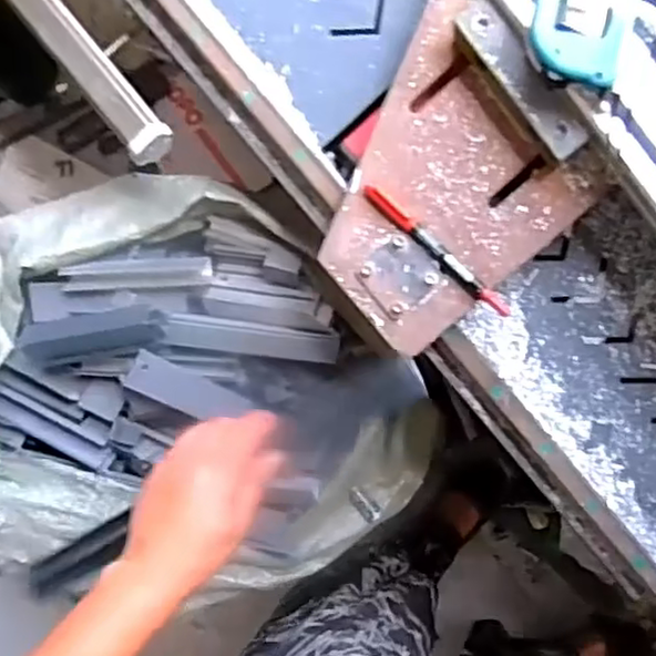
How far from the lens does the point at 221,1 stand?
641 millimetres

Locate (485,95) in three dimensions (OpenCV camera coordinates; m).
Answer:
(0.120, -0.165, 0.557)

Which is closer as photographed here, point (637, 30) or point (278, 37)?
point (637, 30)

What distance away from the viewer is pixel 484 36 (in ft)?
1.728

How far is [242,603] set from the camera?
1362 mm

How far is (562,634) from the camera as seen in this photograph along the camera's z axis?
1252 mm

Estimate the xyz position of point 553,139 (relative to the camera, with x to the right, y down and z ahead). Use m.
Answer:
(0.160, -0.128, 0.517)

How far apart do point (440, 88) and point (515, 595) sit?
102.1 cm

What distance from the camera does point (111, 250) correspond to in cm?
71.4

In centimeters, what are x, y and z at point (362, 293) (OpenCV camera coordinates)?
(3.0, -2.2, 56.6)

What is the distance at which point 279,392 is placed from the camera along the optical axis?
748 mm

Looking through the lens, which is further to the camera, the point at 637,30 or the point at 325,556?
the point at 325,556

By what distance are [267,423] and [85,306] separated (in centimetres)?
28.4

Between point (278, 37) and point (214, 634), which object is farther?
point (214, 634)

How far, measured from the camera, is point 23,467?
0.739 m

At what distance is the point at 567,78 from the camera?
481 millimetres

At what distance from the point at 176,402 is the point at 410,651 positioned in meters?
0.322

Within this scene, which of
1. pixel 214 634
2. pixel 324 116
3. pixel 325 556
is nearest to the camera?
pixel 324 116

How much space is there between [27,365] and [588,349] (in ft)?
1.677

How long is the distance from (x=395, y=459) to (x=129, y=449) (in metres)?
0.262

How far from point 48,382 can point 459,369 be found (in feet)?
1.289

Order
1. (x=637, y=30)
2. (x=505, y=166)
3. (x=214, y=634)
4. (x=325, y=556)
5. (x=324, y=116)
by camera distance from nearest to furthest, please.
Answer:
(x=637, y=30)
(x=505, y=166)
(x=324, y=116)
(x=325, y=556)
(x=214, y=634)

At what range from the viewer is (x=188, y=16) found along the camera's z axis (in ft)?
2.081
